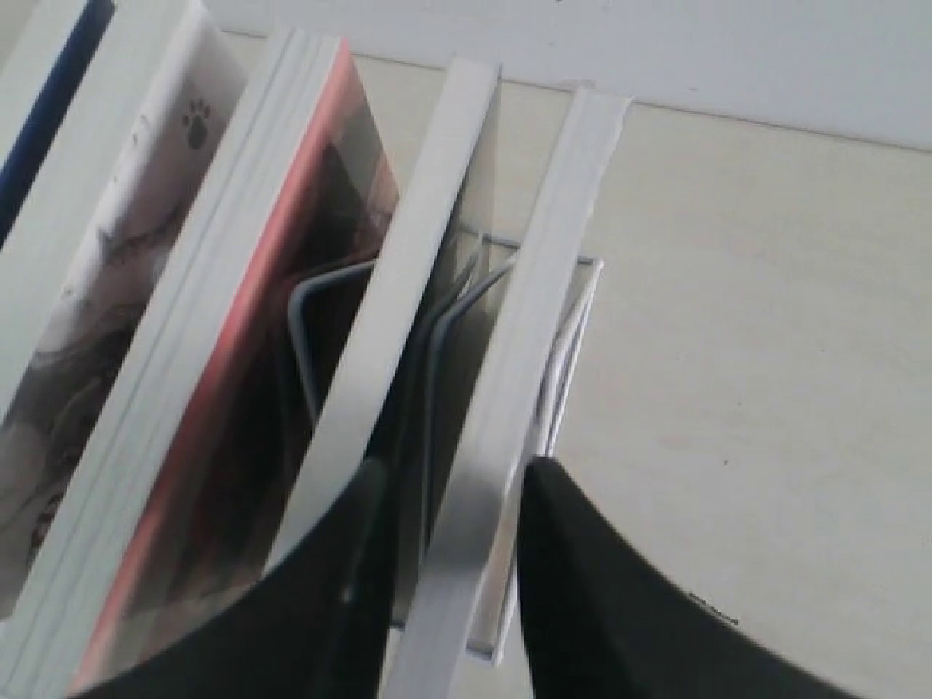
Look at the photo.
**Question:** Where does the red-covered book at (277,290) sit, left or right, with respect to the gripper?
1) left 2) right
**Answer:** 1

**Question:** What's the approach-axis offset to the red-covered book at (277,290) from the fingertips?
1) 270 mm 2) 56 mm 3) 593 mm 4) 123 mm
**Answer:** 2

